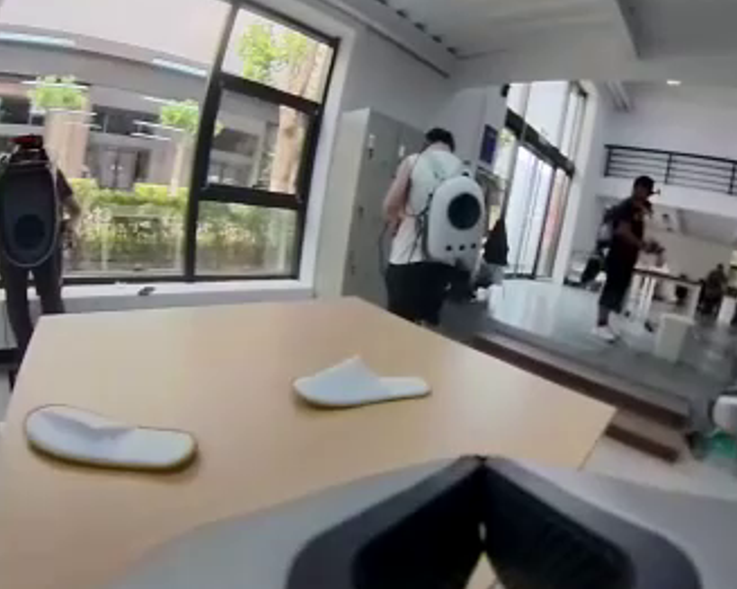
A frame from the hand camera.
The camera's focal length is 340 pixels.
Kindly provide the distance between the spot at pixel column 217, row 48 and the spot at pixel column 602, row 104. Measure in feet. Answer in a sentence.
Answer: distance from the spot at pixel column 217, row 48 to the spot at pixel column 602, row 104 is roughly 17.8 feet
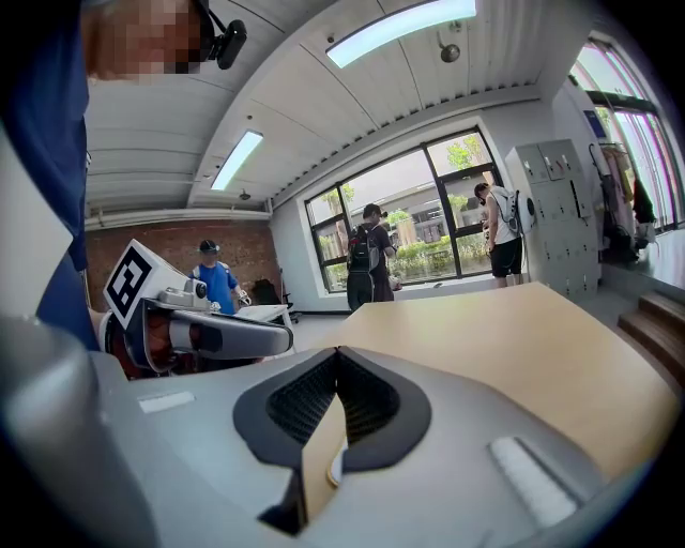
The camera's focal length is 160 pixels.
Kindly provide the distance between the spot at pixel column 395, row 179 and the spot at pixel column 219, row 246. Measure in feet. Answer in a sentence.
Answer: distance from the spot at pixel column 395, row 179 to the spot at pixel column 219, row 246 is roughly 11.1 feet
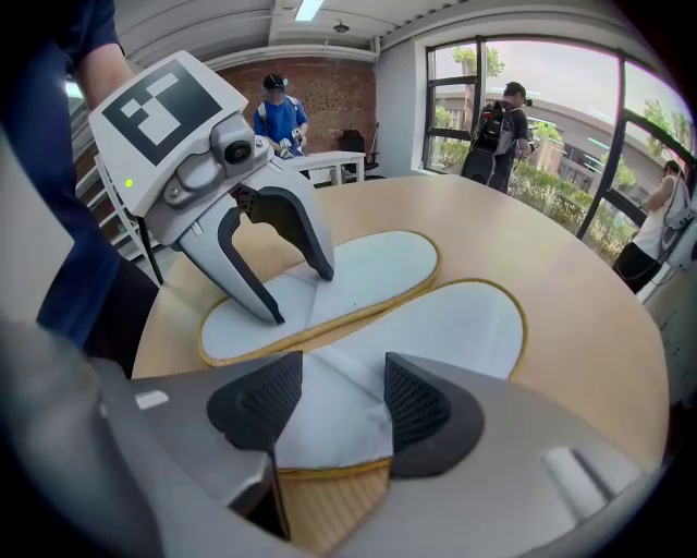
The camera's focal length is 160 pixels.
Kindly provide the distance between the spot at pixel column 438, row 191 and the spot at pixel column 319, row 122. Measure in feet. Answer in a sentence.
Answer: distance from the spot at pixel column 438, row 191 to the spot at pixel column 319, row 122 is roughly 10.0 feet
